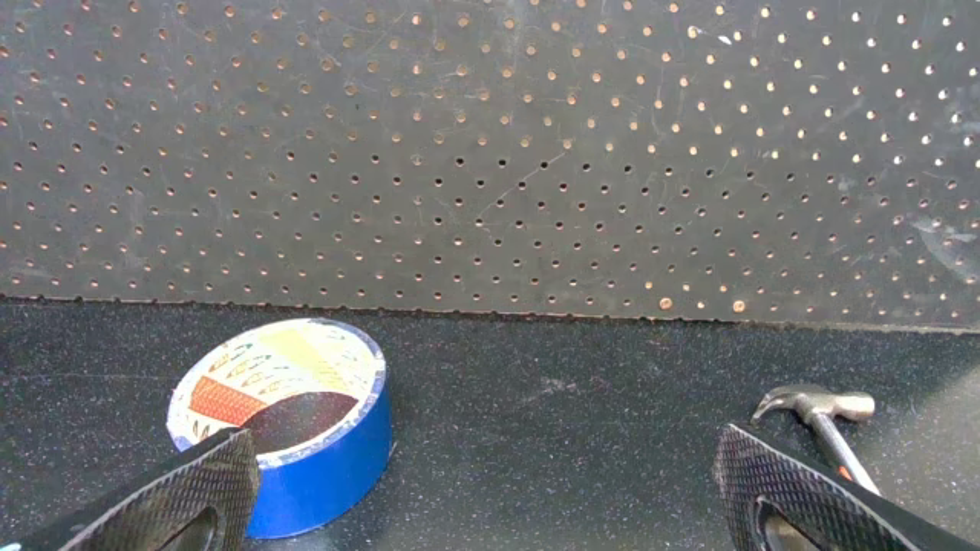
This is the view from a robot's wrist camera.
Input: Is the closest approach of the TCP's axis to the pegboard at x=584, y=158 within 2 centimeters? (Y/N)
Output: N
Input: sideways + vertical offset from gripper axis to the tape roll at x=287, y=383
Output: Left: 11.1 centimeters and down: 10.3 centimeters
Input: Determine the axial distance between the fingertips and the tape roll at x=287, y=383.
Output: About 13.6 centimeters
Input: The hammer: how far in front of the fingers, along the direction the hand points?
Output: About 13.9 centimeters
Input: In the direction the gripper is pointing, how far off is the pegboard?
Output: About 22.8 centimeters
